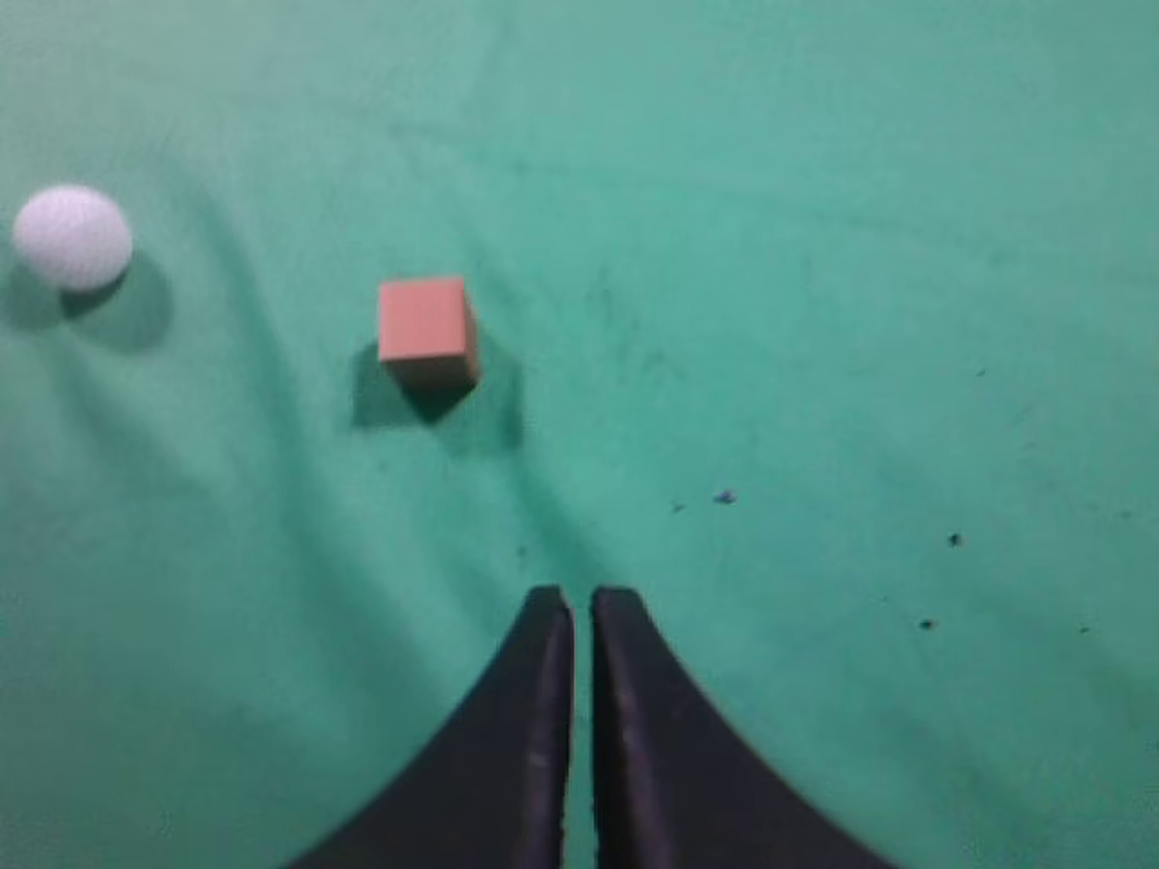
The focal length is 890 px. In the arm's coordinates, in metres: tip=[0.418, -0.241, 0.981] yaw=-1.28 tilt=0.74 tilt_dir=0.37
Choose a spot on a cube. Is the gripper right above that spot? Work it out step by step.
Cube: at (428, 339)
Where the gripper would land: (607, 645)
Gap right in the picture ≈ -0.060 m
Gap up in the picture ≈ 0.104 m
Picture right, in the arm's axes = (cos(yaw), sin(yaw)) = (cos(-1.28), sin(-1.28)) = (0.287, -0.958)
Picture up, in the arm's axes = (-sin(yaw), cos(yaw)) = (0.958, 0.287)
Move = gap right × picture right + gap up × picture up = -0.060 × (0.287, -0.958) + 0.104 × (0.958, 0.287) = (0.082, 0.087) m
New position = tip + move = (0.418, -0.241) + (0.082, 0.087) = (0.500, -0.154) m
Distance to move = √(0.082² + 0.087²) = 0.120 m
Lined up (within 0.02 m)? 0.120 ≥ 0.02, so no
